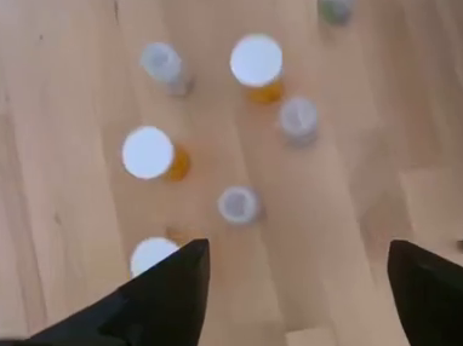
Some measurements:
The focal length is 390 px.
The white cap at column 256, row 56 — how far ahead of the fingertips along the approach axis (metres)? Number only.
0.250
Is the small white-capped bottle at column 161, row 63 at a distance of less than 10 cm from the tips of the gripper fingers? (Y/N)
N
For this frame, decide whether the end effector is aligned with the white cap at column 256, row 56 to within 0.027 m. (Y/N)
N
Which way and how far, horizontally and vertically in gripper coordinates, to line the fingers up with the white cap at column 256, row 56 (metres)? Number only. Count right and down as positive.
-0.014, -0.045
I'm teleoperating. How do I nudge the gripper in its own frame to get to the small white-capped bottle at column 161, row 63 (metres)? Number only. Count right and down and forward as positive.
-0.098, -0.038, 0.264
